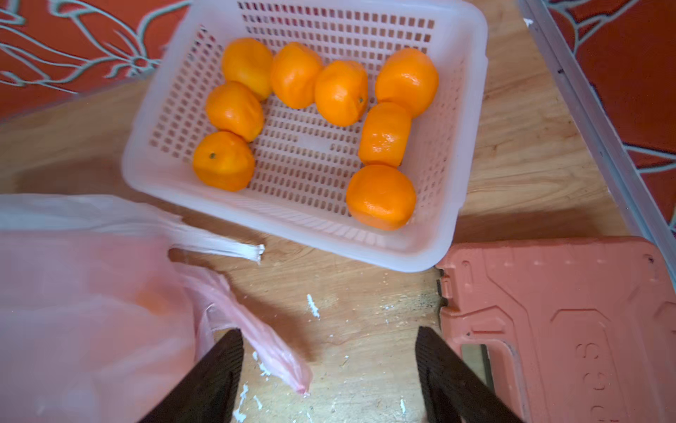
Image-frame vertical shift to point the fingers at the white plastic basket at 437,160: up
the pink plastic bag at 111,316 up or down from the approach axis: down
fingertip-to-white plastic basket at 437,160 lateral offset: right 10.6 centimetres
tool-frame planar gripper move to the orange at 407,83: right 8.5 centimetres, then up 8.5 centimetres
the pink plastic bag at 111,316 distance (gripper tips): 22.8 centimetres
